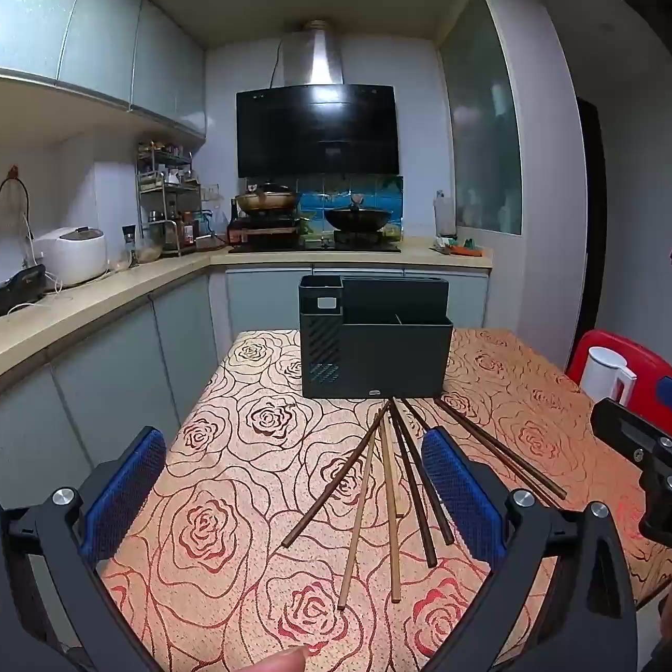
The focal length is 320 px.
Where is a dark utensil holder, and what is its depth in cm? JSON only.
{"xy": [373, 338], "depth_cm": 40.8}
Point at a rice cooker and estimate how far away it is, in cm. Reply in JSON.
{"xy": [74, 254], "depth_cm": 87.0}
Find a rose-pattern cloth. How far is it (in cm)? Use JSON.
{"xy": [201, 577], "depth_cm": 19.8}
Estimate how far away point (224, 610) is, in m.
0.171
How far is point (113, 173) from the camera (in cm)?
109.2
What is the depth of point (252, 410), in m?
0.435
